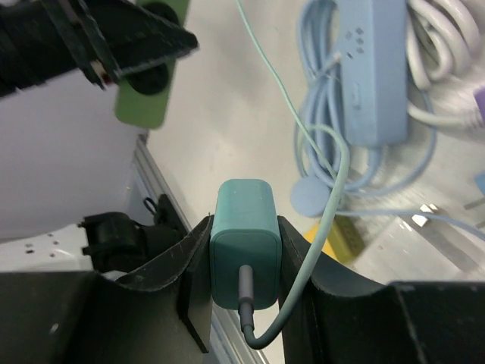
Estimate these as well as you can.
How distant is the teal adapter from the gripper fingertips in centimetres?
That's about 4 cm.
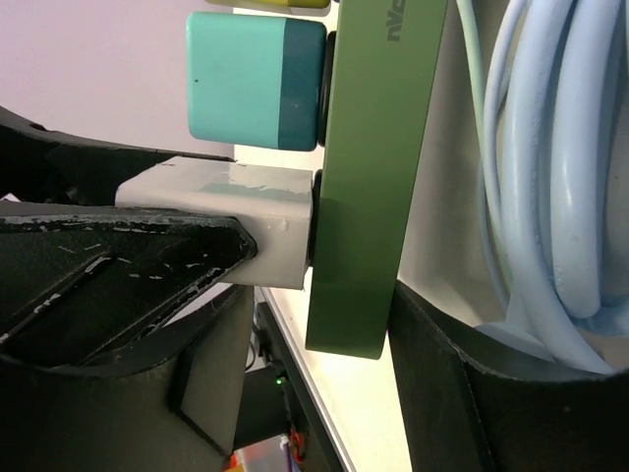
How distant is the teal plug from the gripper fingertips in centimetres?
That's about 8 cm.
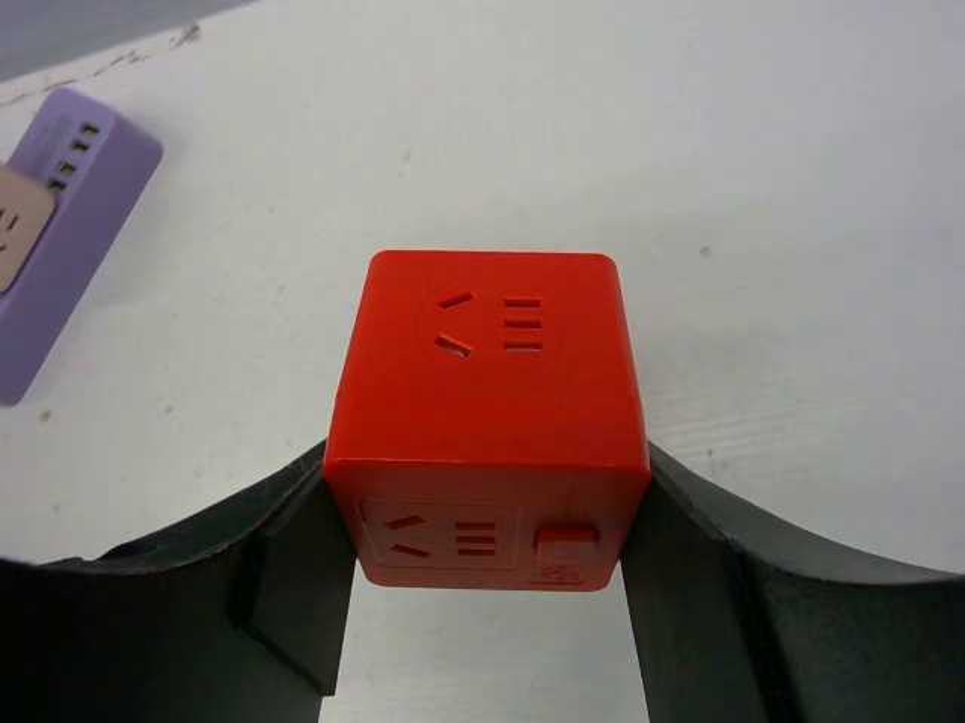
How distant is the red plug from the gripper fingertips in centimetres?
That's about 5 cm.
